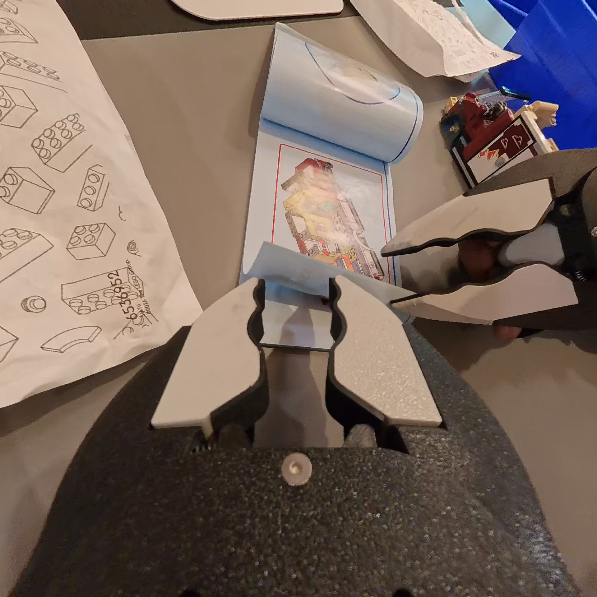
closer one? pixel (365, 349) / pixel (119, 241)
From the camera's viewpoint, the closer of pixel (365, 349) and pixel (119, 241) is pixel (365, 349).
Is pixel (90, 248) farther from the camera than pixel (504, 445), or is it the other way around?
Depth comparison of pixel (90, 248) and pixel (504, 445): the farther is pixel (90, 248).
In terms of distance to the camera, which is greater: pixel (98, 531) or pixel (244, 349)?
Between pixel (98, 531) and pixel (244, 349), the more distant from the lens is pixel (244, 349).
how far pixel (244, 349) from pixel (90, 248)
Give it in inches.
The Euclidean distance from pixel (244, 349) to pixel (90, 248) measures 3.7 in.
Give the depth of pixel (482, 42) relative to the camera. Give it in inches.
Seen from the camera, pixel (482, 42) lies at a depth of 14.1 in.
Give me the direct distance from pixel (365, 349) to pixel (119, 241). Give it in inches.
Between pixel (365, 349) and pixel (119, 241), the distance is 4.8 in.
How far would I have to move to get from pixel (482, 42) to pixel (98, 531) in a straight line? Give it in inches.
Pixel (98, 531) lies at a distance from pixel (482, 42) of about 23.4 in.
